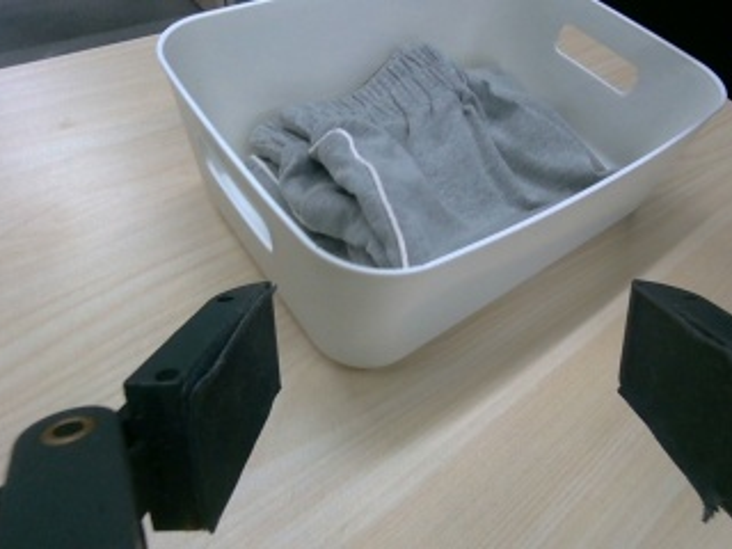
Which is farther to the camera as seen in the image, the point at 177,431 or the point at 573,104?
the point at 573,104

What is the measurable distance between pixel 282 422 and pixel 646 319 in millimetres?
185

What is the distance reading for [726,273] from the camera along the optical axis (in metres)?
0.310

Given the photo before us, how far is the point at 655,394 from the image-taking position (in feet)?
0.272

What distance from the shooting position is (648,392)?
0.085m

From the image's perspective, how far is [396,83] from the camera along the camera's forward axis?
0.335 metres

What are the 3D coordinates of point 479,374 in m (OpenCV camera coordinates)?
(0.060, 0.052, 0.256)

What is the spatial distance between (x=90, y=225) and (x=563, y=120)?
1.089 feet

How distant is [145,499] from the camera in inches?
2.74

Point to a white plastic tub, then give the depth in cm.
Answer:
(385,309), 19.6 cm

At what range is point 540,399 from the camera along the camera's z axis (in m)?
0.249

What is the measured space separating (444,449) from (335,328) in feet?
0.258

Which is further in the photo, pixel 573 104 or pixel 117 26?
pixel 117 26

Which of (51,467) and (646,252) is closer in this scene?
(51,467)

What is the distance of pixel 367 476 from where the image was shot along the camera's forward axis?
8.75 inches

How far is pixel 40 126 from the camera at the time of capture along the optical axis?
0.348 m

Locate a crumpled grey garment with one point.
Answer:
(431, 172)

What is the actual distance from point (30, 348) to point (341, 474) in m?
0.162

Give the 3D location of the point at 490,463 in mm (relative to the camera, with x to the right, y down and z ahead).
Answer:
(59, 89, 228)
